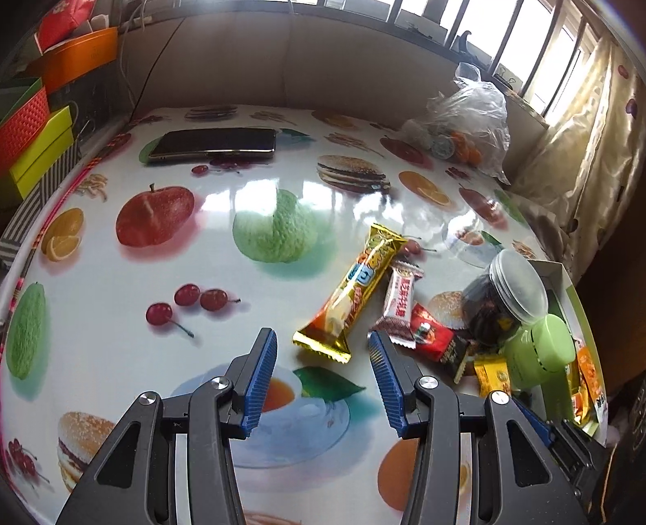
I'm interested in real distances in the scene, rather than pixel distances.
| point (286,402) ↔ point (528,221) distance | 727 millimeters. |
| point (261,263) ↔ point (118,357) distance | 129 millimeters. |
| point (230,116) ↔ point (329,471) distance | 455 millimeters. |
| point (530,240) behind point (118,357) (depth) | 211 millimeters. |
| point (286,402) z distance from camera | 131 millimeters. |
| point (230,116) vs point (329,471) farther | Point (230,116). |
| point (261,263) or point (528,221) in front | Point (261,263). |
